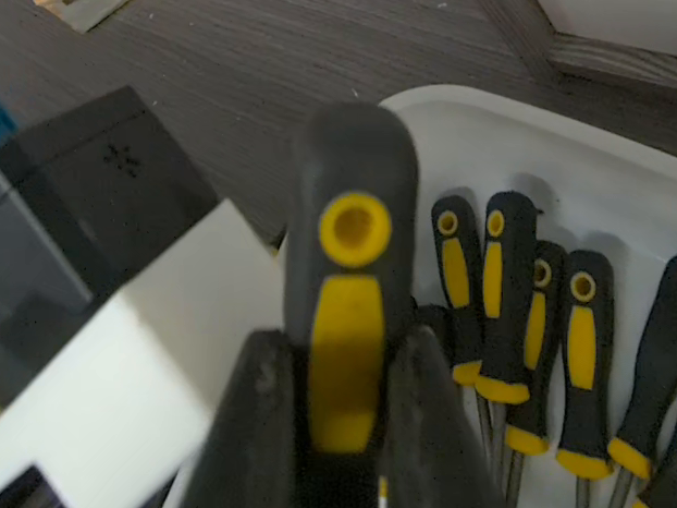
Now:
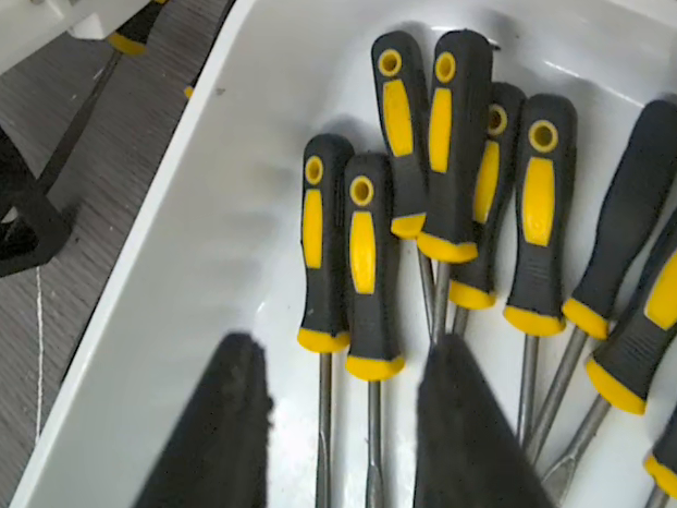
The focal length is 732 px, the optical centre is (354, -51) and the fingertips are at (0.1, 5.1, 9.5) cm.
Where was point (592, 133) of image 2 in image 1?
[626, 285]
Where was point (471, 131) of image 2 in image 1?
[520, 283]
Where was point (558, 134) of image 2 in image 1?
[596, 285]
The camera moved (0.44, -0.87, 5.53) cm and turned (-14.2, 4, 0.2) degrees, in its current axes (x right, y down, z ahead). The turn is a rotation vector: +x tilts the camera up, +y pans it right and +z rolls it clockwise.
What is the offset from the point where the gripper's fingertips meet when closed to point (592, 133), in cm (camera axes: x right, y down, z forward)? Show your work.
Same point in image 1: (626, 285)
Lens distortion: small, but non-square pixels can throw off triangulation
Depth by eye ≈ 21.5 cm
Right of the camera ≈ 7.0 cm
Down from the camera ≈ 5.1 cm
From the fingertips = (right, down, depth) - fingertips = (7.0, 5.1, 21.5) - (0.1, 5.1, 9.5) = (6.9, 0.0, 12.0) cm
Would closing now pinch that exact spot? no
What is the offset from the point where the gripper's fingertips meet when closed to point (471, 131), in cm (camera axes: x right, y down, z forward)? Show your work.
Same point in image 1: (520, 283)
Lens distortion: small, but non-square pixels can throw off triangulation
Depth by eye ≈ 20.9 cm
Right of the camera ≈ 3.3 cm
Down from the camera ≈ 4.9 cm
From the fingertips = (right, down, depth) - fingertips = (3.3, 4.9, 20.9) - (0.1, 5.1, 9.5) = (3.2, -0.2, 11.4) cm
Would closing now pinch that exact spot? no
